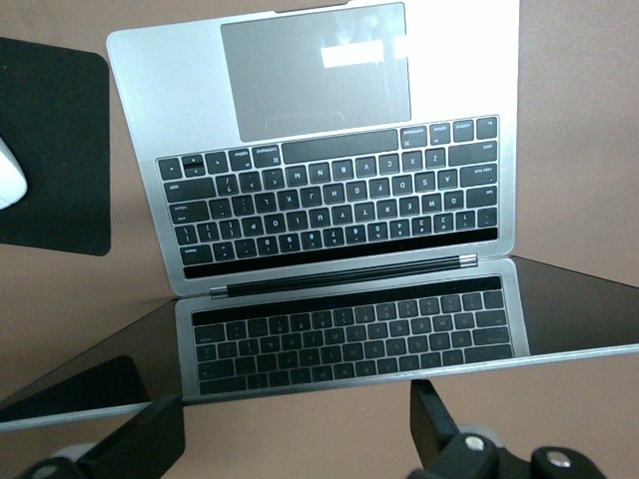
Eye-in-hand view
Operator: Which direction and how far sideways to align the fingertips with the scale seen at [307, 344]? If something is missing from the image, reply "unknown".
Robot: unknown
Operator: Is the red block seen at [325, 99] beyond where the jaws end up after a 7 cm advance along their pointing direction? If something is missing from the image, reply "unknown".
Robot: unknown
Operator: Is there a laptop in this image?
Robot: Yes
